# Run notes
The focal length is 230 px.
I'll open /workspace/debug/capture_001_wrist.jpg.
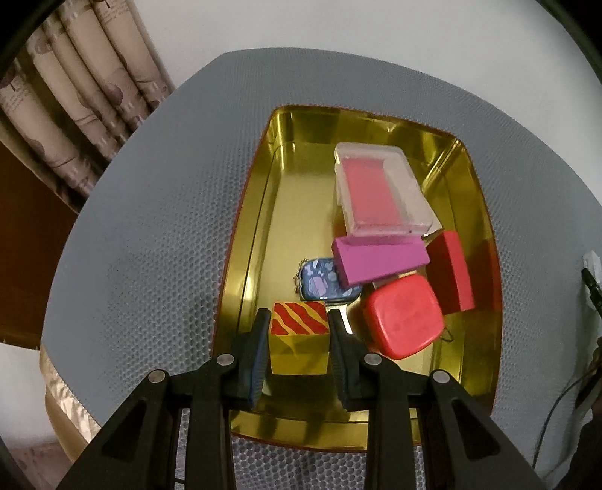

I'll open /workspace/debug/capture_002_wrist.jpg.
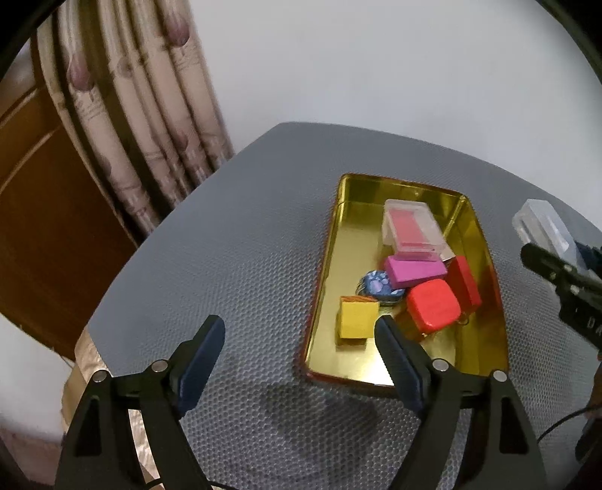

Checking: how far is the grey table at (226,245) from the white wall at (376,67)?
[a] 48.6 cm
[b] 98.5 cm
a
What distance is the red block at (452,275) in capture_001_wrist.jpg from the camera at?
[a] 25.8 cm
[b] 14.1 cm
b
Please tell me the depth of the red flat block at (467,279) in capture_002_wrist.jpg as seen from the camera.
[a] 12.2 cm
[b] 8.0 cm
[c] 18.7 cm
c
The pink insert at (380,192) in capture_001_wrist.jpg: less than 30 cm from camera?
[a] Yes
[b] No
a
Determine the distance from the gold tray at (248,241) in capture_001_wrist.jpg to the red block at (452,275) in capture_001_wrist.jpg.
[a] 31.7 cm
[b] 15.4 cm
b
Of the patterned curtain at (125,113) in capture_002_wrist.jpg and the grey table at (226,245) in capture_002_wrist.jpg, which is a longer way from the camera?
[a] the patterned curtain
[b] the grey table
a
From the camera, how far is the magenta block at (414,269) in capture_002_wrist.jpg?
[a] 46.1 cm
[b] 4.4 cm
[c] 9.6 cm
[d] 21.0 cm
d
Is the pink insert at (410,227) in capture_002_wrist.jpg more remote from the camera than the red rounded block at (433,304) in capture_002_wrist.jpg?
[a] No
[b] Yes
b
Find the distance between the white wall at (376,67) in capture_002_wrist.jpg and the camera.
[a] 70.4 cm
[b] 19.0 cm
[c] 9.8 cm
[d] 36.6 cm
d
